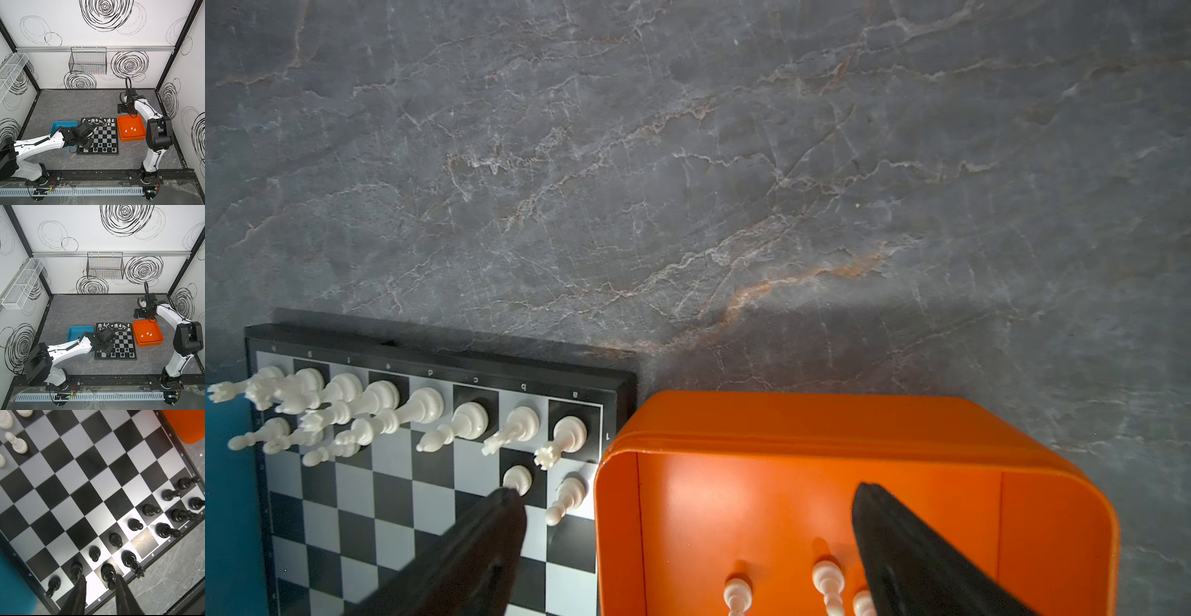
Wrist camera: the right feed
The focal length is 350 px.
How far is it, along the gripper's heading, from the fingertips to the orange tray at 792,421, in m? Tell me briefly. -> The gripper's remaining advance to be level with the orange tray at 792,421 is 0.051 m.
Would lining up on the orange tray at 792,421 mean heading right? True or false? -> True.
